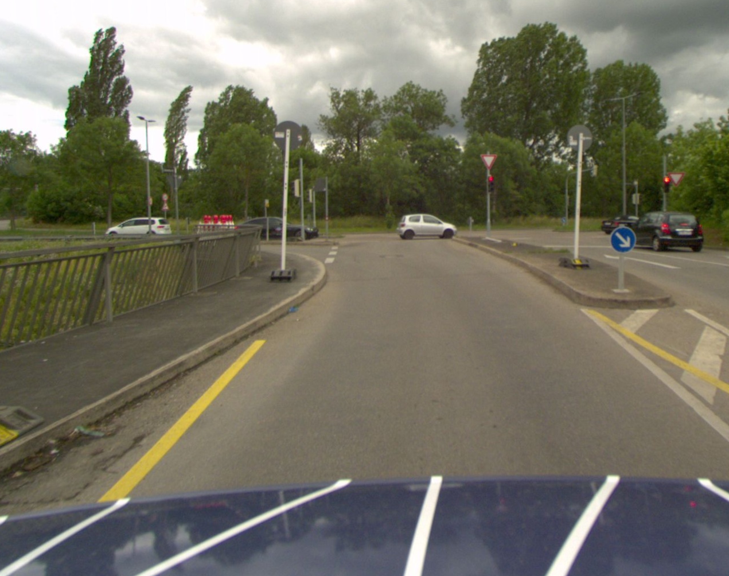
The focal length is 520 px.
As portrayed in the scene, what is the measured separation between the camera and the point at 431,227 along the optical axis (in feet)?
99.4

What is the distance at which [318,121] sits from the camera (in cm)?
6079

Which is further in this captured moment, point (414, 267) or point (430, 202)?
point (430, 202)

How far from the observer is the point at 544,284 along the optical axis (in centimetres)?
917

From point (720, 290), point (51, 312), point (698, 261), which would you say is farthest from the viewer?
point (698, 261)

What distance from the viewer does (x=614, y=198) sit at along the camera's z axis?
68.7 metres

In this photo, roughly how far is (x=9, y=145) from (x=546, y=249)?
1996 inches

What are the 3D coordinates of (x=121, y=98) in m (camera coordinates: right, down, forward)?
(-36.67, -29.21, 82.82)

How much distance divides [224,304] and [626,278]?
6.68 meters

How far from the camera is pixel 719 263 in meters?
12.0

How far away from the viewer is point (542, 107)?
5784cm

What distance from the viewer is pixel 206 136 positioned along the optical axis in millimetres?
79319

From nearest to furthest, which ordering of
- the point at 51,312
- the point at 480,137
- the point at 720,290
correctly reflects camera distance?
1. the point at 51,312
2. the point at 720,290
3. the point at 480,137

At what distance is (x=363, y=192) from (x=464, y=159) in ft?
38.0

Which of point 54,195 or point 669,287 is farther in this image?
point 54,195

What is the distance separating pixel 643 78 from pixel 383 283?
75.9 m

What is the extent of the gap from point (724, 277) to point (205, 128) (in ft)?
268

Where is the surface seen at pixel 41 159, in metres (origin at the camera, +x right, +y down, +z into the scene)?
(-29.27, -12.11, 51.57)

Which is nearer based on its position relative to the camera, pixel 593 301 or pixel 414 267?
pixel 593 301

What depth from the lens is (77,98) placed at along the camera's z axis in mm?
76909

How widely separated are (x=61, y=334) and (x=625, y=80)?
260 feet

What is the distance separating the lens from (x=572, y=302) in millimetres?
7538

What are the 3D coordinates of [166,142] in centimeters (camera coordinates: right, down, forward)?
(-2385, -1807, 6639)
